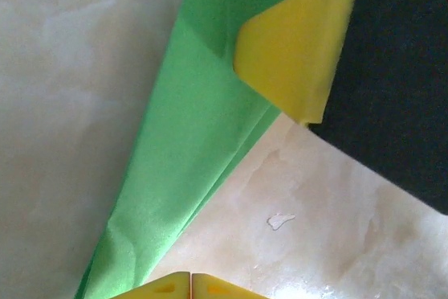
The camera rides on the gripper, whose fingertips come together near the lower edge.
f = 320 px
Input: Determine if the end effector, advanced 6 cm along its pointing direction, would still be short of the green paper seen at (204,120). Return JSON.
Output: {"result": false}
